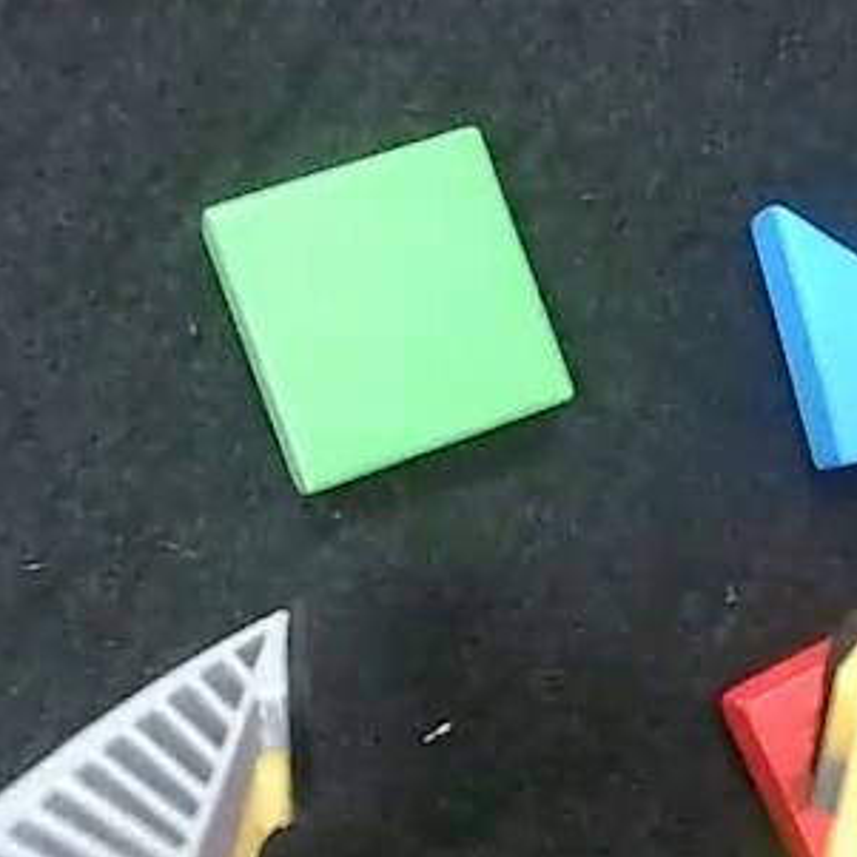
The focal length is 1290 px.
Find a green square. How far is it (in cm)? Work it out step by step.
Location: (377, 274)
Edge pixels: (337, 168), (438, 449)
Span in the image = √((438 - 337)² + (449 - 168)²) = 299 px
Real span ≈ 3.5 cm
Distance = focal length · real span / span in the image = 1290 · 3.5 / 299 = 15.1 cm
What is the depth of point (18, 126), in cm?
15.6
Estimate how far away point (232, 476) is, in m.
0.158
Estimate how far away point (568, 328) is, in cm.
16.6
